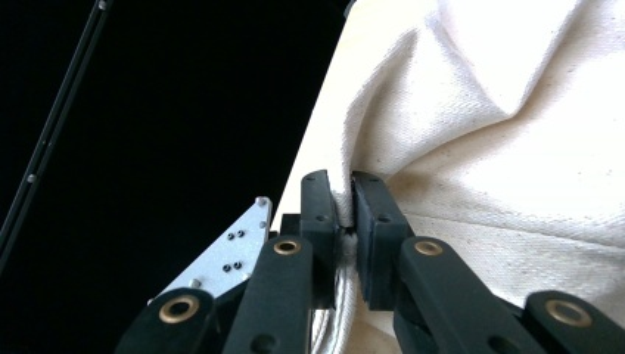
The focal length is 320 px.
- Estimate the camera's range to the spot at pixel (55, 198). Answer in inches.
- About 38.1 inches from the camera.
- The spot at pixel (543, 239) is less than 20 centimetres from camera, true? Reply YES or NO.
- YES.
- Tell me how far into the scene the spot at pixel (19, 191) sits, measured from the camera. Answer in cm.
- Estimated at 92.0 centimetres.
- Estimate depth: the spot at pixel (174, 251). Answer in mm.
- The depth is 1201 millimetres.
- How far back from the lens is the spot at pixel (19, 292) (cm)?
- Its depth is about 96.5 centimetres.
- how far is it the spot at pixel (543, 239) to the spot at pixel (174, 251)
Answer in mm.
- 1256 millimetres
